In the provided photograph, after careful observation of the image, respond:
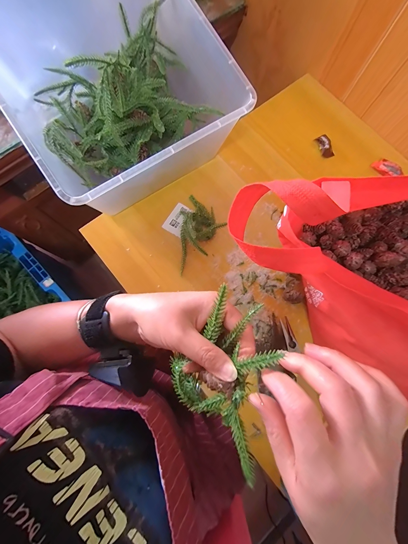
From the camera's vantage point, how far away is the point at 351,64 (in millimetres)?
447

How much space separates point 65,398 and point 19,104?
0.540 m

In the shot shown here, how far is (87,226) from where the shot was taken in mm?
410

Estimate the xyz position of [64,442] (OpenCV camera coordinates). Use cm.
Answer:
(-10.9, 13.3, 18.0)

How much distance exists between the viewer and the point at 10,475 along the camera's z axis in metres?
0.154

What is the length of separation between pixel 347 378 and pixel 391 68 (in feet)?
1.810

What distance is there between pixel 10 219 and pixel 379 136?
85.3 cm

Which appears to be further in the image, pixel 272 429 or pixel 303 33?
pixel 303 33

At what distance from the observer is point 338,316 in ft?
0.984

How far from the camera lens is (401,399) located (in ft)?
0.485

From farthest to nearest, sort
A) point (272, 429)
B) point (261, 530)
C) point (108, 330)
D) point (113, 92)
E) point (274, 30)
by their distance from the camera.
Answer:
point (261, 530) > point (274, 30) > point (113, 92) > point (108, 330) > point (272, 429)

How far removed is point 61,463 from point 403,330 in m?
0.365

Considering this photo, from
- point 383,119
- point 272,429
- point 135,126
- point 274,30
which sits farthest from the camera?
point 274,30

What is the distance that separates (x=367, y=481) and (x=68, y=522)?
19.3 centimetres

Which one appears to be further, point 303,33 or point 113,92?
point 303,33

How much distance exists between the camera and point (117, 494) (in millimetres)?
181

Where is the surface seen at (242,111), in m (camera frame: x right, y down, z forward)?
(0.053, -0.221, 0.315)

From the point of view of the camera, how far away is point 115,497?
0.179 m

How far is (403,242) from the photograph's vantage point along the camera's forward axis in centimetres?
33.4

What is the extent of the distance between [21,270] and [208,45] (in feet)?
2.352

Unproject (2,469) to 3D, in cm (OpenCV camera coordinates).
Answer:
(-13.4, 13.1, 15.2)

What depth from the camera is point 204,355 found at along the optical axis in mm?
177

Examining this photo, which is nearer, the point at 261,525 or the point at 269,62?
the point at 269,62
